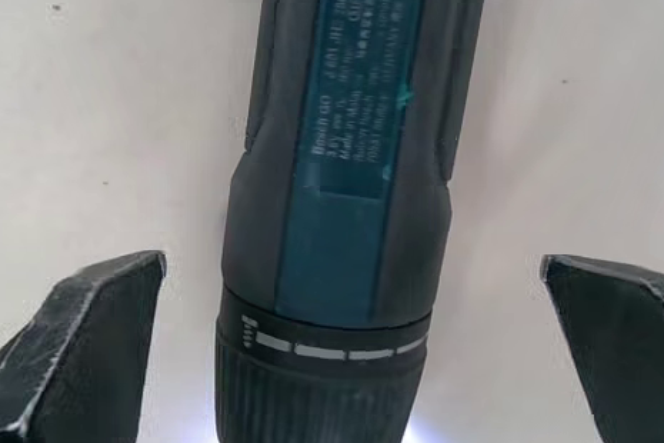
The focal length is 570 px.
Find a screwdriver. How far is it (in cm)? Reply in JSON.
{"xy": [364, 80], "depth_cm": 8.1}
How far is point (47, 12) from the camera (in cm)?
10.6
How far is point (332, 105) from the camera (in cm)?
8.2
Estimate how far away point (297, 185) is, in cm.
8.6
